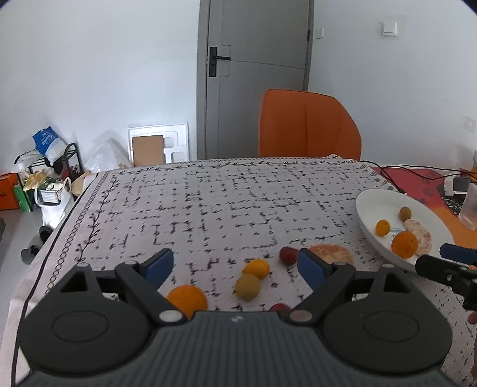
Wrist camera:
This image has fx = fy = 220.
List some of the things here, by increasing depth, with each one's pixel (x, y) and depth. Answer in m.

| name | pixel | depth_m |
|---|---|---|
| orange fruit | [189, 299] | 0.183 |
| orange fruit | [260, 268] | 0.233 |
| orange fruit | [404, 244] | 0.248 |
| dark red round fruit | [288, 255] | 0.252 |
| orange fruit | [382, 227] | 0.288 |
| white plate | [372, 205] | 0.341 |
| orange chair | [292, 123] | 0.764 |
| white plastic bag | [52, 215] | 1.198 |
| white plastic bag | [108, 157] | 1.368 |
| brown cardboard piece | [148, 150] | 1.580 |

